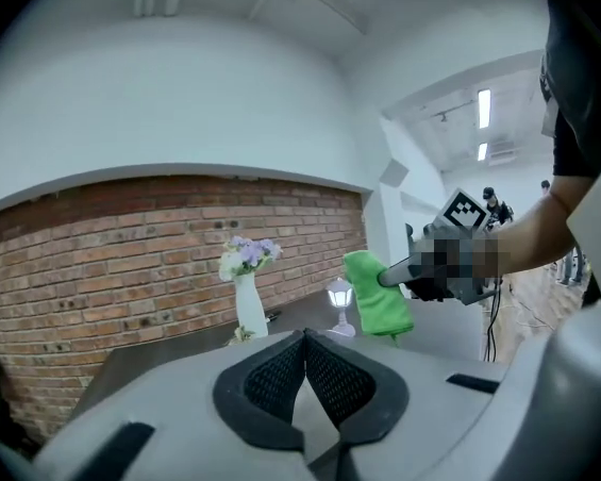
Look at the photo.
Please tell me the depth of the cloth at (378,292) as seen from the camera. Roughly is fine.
24 centimeters
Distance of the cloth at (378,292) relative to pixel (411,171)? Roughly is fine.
239 centimeters
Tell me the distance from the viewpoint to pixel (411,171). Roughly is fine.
188 centimeters
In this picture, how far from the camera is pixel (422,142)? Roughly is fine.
275 centimeters
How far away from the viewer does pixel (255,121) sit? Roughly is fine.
68 centimeters
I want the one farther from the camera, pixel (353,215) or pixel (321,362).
pixel (353,215)
